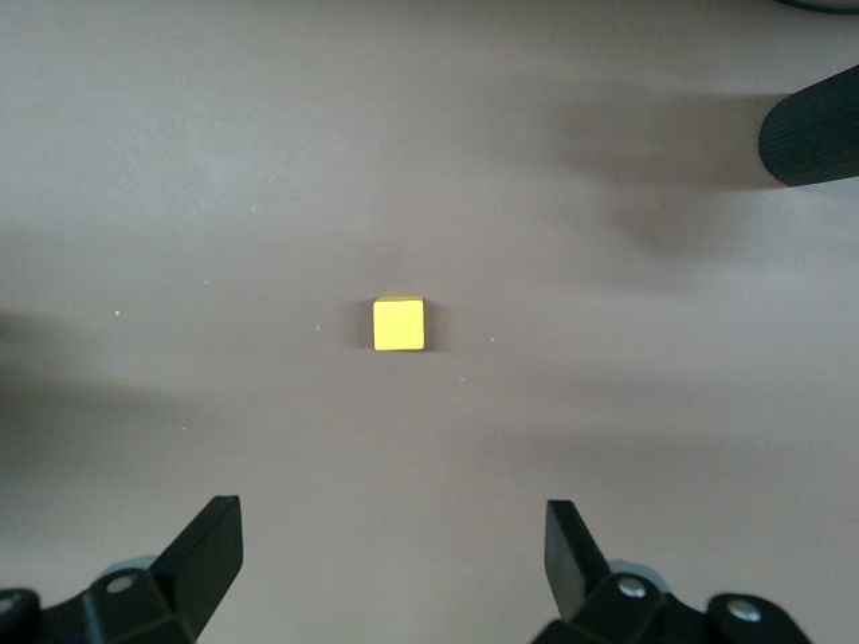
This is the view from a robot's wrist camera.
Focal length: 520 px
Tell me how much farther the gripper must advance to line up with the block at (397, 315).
Approx. 36.2cm

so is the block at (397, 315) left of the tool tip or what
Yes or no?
Yes

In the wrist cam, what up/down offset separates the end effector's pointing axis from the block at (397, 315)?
2.6cm up

